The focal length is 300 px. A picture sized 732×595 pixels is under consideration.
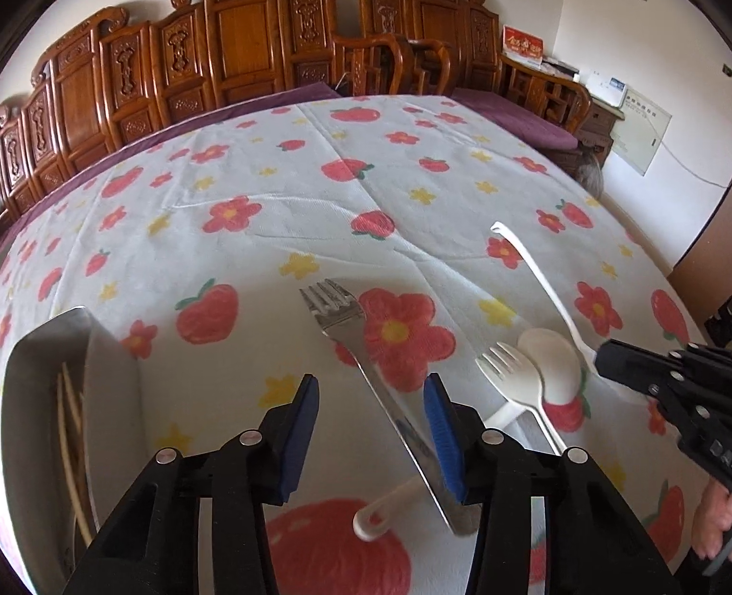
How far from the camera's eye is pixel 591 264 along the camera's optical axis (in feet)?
0.736

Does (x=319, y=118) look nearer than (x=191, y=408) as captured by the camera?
No

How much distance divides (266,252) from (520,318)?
19.0cm

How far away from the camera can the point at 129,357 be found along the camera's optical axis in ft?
0.461

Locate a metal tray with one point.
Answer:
(52, 389)

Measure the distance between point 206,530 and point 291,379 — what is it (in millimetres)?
102

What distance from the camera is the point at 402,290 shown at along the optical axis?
0.640 ft

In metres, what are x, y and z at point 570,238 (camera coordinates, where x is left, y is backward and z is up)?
(-0.208, -0.245, 0.063)

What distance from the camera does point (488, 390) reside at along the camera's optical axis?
6.06 inches

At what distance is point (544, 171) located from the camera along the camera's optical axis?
335 millimetres

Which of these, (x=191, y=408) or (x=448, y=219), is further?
(x=448, y=219)

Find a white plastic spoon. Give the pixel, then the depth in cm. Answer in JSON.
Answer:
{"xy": [550, 361], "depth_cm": 13.8}

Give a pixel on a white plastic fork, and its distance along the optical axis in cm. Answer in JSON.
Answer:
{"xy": [512, 385], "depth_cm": 13.7}

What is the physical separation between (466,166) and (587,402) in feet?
0.913

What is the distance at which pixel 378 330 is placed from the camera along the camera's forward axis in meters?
0.176

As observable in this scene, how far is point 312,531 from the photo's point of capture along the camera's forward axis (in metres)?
0.107

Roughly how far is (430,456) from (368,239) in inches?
6.20

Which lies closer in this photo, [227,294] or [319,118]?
[227,294]

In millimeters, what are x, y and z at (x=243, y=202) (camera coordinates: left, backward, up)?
(115, -251, 90)

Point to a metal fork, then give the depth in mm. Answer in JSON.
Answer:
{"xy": [368, 365], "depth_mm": 162}

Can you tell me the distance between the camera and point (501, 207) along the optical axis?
26.2 centimetres
